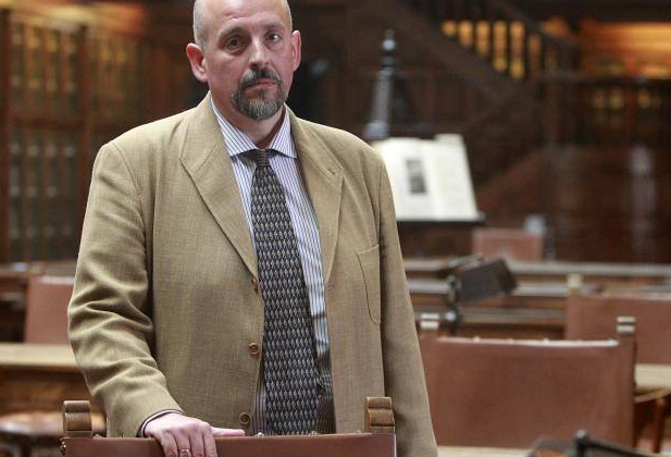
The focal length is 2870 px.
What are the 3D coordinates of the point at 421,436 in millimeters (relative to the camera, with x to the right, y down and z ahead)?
(153, 370, 5103)

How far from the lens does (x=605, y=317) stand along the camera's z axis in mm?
10764

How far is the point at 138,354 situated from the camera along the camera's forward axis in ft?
15.1

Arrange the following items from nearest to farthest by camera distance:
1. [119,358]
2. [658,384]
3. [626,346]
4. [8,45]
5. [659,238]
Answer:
1. [119,358]
2. [626,346]
3. [658,384]
4. [8,45]
5. [659,238]

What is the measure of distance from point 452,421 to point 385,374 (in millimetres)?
2931

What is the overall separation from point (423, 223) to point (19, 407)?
3591 mm

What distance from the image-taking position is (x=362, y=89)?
30644 millimetres

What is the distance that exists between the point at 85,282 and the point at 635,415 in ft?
12.5

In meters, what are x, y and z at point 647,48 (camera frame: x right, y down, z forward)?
(3.70, -2.13, 34.04)

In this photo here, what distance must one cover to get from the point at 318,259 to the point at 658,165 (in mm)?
24015

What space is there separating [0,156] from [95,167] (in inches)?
733

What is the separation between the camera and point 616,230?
28.5 m

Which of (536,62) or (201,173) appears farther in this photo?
(536,62)

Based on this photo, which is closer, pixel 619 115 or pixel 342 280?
pixel 342 280

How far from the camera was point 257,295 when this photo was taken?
481 centimetres

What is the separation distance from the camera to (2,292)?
18.1 meters

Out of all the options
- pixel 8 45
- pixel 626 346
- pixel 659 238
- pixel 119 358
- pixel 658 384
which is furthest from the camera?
pixel 659 238

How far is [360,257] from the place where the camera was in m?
5.05

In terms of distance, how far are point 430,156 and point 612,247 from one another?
47.5 ft

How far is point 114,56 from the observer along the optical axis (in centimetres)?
2787

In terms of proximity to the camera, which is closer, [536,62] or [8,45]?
[8,45]

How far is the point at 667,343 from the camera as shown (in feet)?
35.8

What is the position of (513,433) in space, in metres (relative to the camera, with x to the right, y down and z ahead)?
(0.50, 0.57, 8.03)
